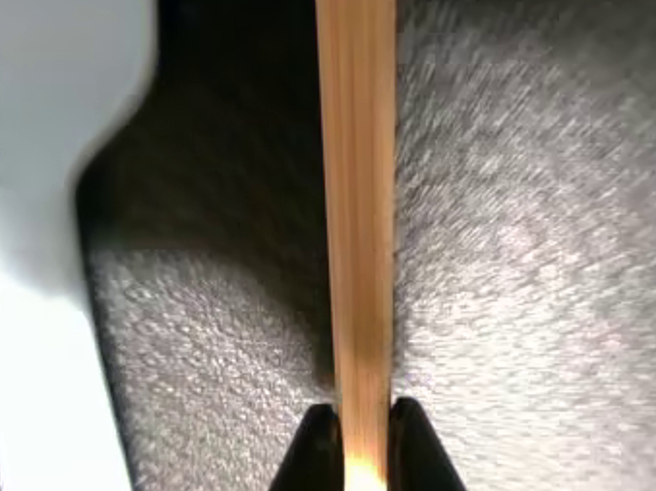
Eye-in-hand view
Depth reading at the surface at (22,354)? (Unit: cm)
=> The range from the camera to the surface at (22,354) is 9.9 cm.
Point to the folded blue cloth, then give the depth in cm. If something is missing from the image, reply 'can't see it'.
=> can't see it
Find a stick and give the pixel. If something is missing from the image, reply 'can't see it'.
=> (357,130)
